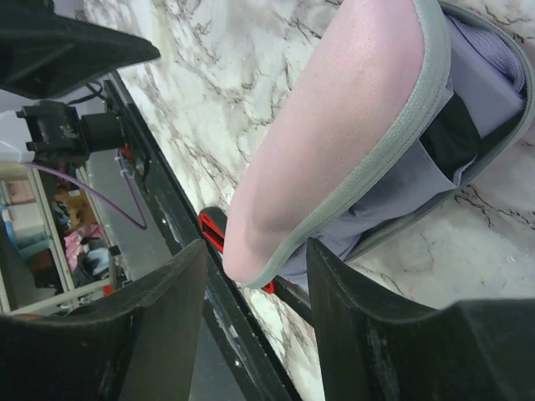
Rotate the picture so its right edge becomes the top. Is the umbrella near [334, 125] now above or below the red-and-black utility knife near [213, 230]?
above
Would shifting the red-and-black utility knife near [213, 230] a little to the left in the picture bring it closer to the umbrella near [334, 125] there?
no
